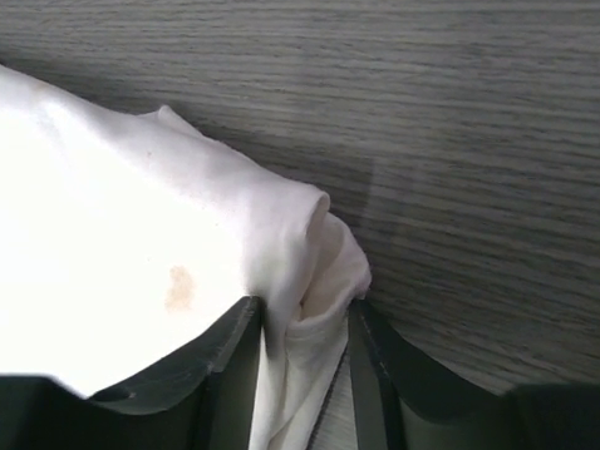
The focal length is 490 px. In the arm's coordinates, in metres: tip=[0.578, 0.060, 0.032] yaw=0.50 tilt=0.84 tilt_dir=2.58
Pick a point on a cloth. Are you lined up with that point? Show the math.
Cloth: at (85, 236)
Spot straight below the gripper: (302, 308)
Error right in the image ≈ -0.095 m
Error up in the image ≈ 0.016 m
Image right, in the arm's axes = (cos(yaw), sin(yaw)) = (cos(0.50), sin(0.50)) = (0.878, 0.479)
Image up, in the arm's axes = (-sin(yaw), cos(yaw)) = (-0.479, 0.878)
Move = error right * image right + error up * image up = -0.095 * (0.878, 0.479) + 0.016 * (-0.479, 0.878) = (-0.091, -0.031) m
New position = tip + move = (0.578, 0.060) + (-0.091, -0.031) = (0.487, 0.029) m
Length of the move = sqrt((-0.091)^2 + (-0.031)^2) = 0.096 m
Lined up (within 0.02 m)? 0.096 >= 0.02, so no
